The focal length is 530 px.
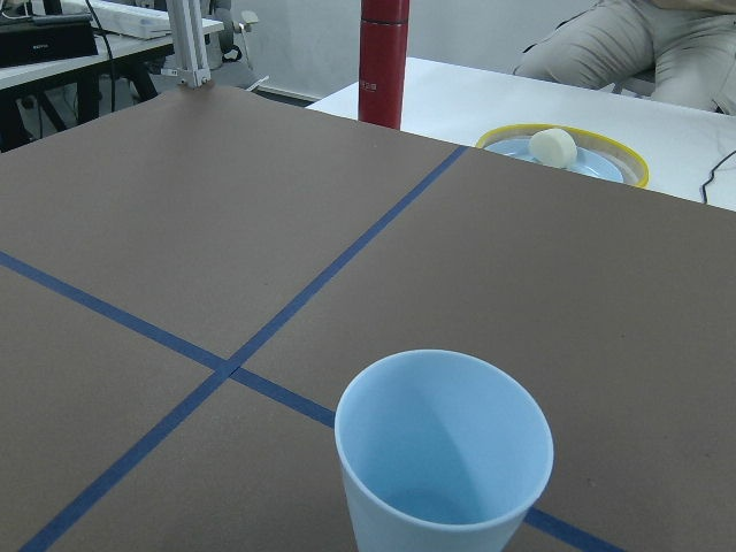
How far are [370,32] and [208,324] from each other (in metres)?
0.50

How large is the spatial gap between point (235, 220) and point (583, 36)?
115.8cm

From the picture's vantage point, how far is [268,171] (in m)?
0.54

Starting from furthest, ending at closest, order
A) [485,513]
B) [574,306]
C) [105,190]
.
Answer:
1. [105,190]
2. [574,306]
3. [485,513]

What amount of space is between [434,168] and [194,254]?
10.43 inches

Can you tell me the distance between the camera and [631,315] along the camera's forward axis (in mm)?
375

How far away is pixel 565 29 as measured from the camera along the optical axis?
1300 mm

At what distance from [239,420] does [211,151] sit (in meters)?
0.37

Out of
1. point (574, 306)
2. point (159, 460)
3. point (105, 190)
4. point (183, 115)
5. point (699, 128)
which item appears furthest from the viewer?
point (699, 128)

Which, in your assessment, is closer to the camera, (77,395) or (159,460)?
(159,460)

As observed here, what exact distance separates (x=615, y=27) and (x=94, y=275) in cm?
134.4

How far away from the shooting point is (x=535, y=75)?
1261mm

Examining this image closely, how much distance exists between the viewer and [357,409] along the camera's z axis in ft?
0.68

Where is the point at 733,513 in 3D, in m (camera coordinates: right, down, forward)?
(0.178, 0.115, 0.257)

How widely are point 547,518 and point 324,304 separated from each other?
194mm

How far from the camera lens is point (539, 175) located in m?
0.55

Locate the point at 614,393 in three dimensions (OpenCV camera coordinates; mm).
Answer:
(146, 69, 317)

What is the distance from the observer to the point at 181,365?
1.068ft

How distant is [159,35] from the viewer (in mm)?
1368

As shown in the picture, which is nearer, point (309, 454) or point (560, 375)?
point (309, 454)

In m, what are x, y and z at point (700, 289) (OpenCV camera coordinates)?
(0.252, 0.008, 0.403)

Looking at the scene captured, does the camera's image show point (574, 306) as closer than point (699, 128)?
Yes

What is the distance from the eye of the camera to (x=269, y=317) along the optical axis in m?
0.36
